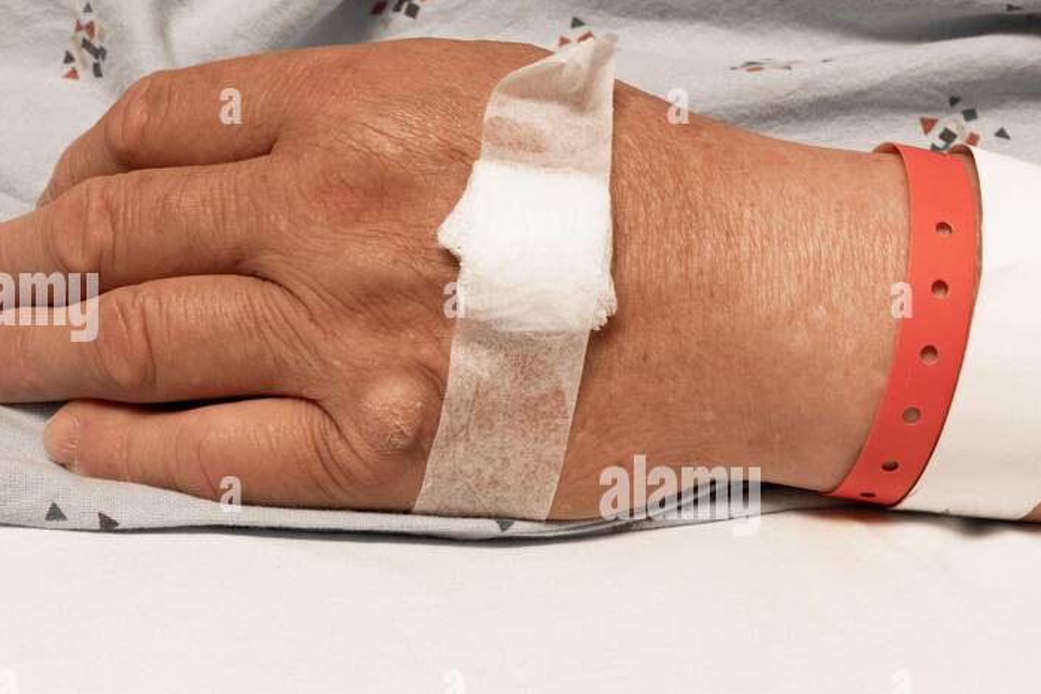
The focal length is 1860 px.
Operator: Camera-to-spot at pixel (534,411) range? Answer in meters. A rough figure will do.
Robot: 0.39
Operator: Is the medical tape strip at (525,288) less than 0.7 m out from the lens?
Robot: yes
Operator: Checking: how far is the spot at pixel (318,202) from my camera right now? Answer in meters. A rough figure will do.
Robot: 0.39
